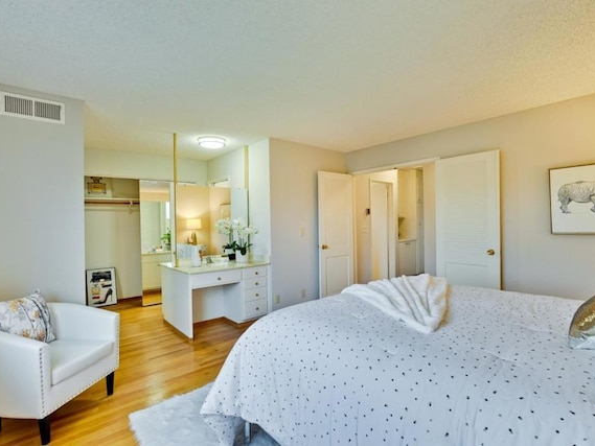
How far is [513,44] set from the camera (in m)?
1.95

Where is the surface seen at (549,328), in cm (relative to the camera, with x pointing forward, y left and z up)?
(150, -128, -54)

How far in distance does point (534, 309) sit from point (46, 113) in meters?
4.03

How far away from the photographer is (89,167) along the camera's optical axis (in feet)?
15.3

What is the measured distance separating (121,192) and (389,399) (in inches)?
210

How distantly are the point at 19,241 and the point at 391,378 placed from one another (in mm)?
3031

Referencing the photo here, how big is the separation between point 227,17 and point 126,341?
3440 mm

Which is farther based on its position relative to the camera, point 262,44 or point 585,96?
point 585,96

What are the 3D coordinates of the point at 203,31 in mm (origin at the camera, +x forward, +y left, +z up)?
(1849, 564, 1152)

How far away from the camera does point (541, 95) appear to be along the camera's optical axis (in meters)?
2.74

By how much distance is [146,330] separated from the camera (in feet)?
12.6

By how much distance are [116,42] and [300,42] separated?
116cm

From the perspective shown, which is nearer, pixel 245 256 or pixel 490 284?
pixel 490 284

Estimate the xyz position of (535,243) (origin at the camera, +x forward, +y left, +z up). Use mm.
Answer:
(3075, -2484, -219)

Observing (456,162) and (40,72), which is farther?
(456,162)

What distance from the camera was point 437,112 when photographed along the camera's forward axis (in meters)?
3.18

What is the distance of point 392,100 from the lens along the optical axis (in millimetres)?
2872

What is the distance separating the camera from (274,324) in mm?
1742

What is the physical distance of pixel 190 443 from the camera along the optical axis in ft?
5.96

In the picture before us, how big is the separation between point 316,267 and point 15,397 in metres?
3.40

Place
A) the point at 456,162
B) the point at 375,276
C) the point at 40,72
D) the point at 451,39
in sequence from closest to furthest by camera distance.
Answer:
the point at 451,39 < the point at 40,72 < the point at 456,162 < the point at 375,276

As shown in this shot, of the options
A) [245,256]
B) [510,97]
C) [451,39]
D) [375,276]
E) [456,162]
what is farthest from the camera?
[375,276]

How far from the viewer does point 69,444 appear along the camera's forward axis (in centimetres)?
187
